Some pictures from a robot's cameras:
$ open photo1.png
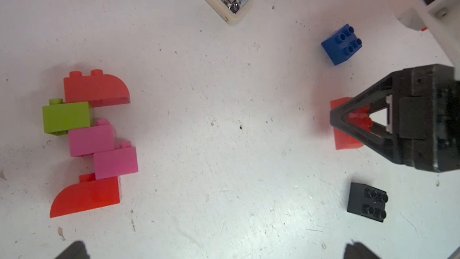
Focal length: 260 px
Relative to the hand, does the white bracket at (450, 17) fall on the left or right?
My answer: right.
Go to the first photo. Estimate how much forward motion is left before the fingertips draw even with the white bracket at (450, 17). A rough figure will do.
Approx. 0.15 m.
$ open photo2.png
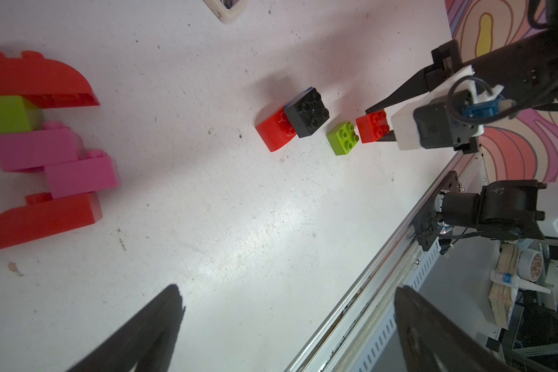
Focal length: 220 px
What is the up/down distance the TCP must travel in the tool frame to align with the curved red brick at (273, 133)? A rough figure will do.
Offset is 0.02 m up.
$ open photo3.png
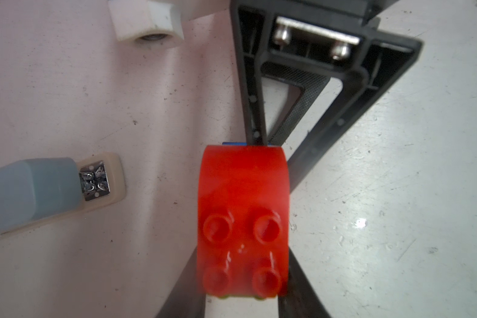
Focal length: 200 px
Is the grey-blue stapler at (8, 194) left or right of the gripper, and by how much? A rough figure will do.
Around 0.13 m left.
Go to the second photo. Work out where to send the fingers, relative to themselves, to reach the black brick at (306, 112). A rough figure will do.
Head 0.02 m right, 0.05 m up and 0.15 m forward.
